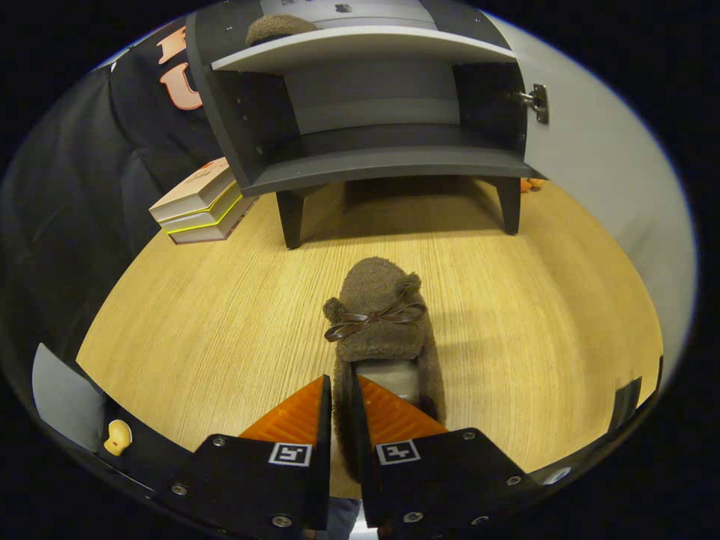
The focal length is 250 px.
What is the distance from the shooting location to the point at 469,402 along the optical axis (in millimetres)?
163

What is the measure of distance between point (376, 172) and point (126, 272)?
1.942 feet

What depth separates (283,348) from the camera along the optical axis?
0.223 m

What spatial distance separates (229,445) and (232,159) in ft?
0.918

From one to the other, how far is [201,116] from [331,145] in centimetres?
62.5

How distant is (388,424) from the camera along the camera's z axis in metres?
0.085

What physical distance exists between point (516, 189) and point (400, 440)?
33.6cm

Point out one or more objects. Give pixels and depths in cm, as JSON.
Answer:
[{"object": "cabinet", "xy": [366, 112], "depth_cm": 40.0}, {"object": "counter", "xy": [209, 330], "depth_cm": 24.6}]

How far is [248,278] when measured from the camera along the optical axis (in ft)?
1.004

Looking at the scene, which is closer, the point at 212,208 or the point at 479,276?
the point at 479,276

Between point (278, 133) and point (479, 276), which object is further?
point (278, 133)

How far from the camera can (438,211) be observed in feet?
1.217

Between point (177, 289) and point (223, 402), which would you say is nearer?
point (223, 402)

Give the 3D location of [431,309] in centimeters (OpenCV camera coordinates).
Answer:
(7.3, 4.5, 24.0)

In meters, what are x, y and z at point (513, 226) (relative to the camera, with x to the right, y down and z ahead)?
(0.223, -0.074, 0.301)

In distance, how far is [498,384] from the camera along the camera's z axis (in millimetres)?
169

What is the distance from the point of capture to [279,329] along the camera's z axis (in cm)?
24.0

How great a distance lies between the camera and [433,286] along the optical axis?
261 millimetres
